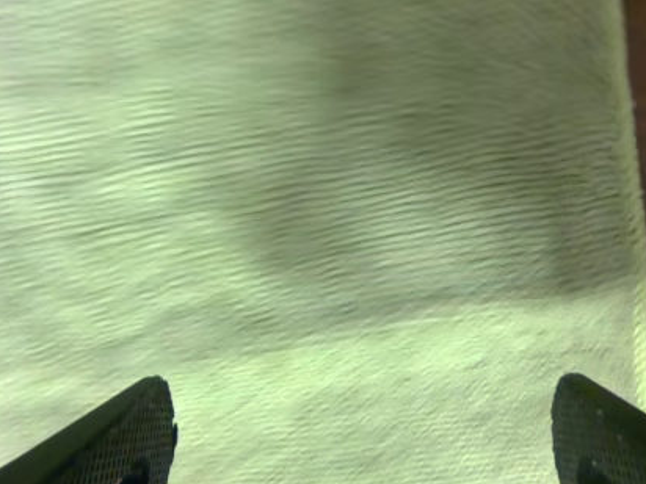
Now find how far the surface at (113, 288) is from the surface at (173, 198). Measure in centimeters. approx 3.0cm
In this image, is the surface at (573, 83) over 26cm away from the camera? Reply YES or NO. NO
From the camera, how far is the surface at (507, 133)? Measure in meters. About 0.114m.
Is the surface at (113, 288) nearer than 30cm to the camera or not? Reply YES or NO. YES
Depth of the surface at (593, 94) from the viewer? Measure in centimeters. I'd estimate 10.9cm.
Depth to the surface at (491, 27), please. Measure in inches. Approximately 4.3in.
